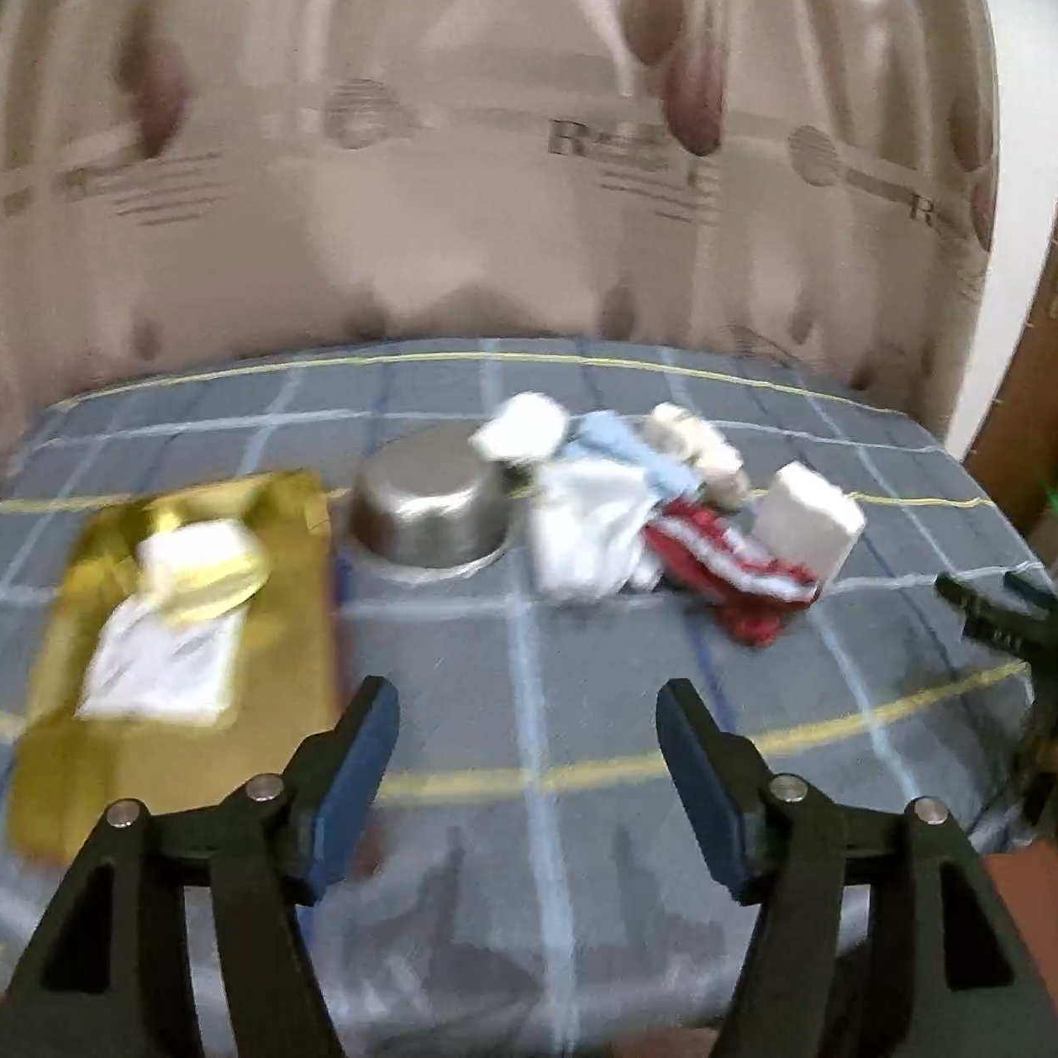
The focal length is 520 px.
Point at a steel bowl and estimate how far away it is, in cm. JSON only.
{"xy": [434, 512], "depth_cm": 30.8}
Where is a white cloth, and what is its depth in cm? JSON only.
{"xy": [586, 529], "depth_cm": 28.6}
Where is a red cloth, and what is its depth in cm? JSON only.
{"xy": [736, 572], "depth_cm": 28.0}
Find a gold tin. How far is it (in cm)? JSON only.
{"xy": [181, 771], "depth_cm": 19.7}
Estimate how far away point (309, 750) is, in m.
0.08
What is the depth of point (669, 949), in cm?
16.2
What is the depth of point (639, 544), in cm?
32.0
